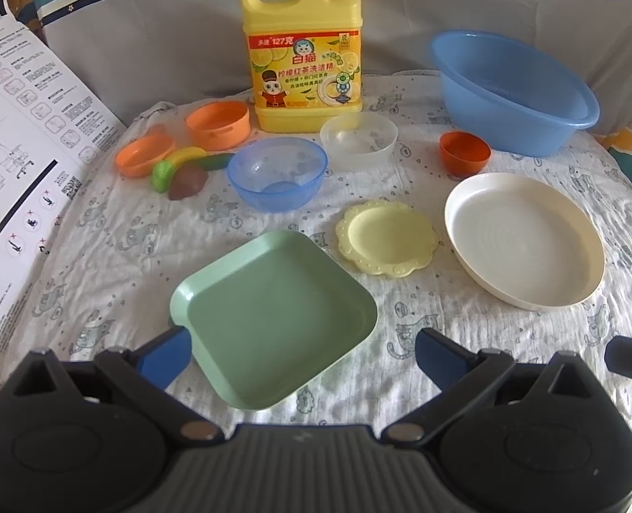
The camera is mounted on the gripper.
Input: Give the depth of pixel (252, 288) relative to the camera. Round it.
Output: I'd estimate 30 cm.
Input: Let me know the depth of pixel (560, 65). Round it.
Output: It's roughly 41 cm from the lens.
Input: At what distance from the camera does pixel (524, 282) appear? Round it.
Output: 29 cm from the camera.
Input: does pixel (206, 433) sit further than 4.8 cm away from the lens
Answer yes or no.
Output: yes
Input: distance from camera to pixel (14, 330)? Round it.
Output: It's roughly 28 cm from the lens.
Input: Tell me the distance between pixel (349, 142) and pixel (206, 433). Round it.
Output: Straight line: 40 cm.
